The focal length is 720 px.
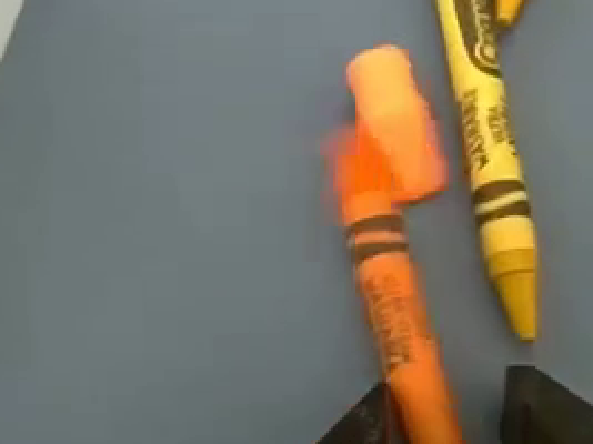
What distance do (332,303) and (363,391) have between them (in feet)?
0.049

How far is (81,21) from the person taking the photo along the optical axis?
138 millimetres

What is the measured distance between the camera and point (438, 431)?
0.330 feet

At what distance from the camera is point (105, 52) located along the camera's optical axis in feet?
0.444

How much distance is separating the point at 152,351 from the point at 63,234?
0.025m

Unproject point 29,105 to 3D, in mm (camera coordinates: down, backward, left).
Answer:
(-20, -132, 46)

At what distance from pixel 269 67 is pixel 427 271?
47mm

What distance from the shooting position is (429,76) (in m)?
0.130

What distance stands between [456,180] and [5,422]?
0.080 meters

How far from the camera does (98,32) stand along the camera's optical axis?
0.450ft

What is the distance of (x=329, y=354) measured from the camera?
4.35 inches

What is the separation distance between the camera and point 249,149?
126 millimetres

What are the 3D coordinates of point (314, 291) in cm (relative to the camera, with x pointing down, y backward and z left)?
(1.1, -11.5, -0.3)

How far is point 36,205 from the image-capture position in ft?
0.405

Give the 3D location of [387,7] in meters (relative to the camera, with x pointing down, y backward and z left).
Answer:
(-0.040, -0.137, -0.017)

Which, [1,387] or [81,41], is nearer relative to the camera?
[1,387]

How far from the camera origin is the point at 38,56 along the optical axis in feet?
0.445

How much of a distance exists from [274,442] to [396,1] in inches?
3.29

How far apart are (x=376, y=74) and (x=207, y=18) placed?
36mm

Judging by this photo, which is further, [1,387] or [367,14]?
[367,14]

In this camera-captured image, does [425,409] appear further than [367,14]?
No
